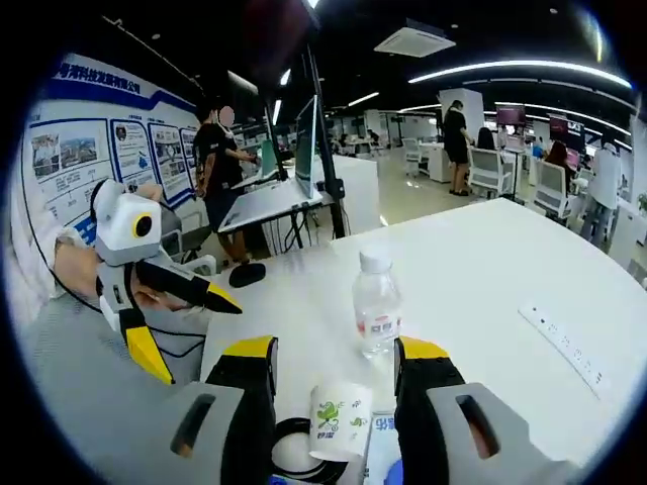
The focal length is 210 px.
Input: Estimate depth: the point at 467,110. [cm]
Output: 363.0 cm
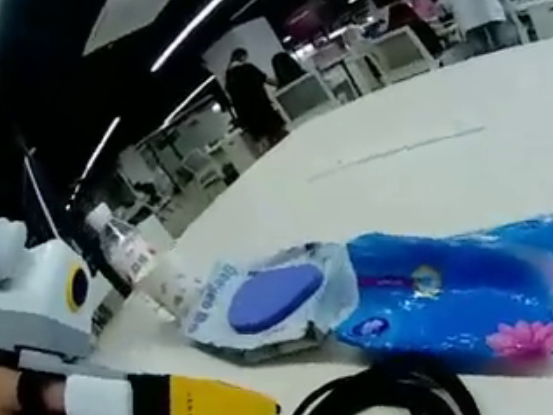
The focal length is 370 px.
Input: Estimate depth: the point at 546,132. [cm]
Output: 29.0 cm
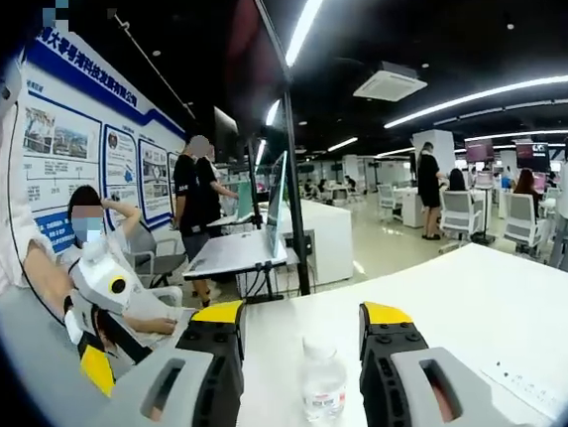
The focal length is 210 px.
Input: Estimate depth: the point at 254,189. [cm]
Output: 146.9 cm
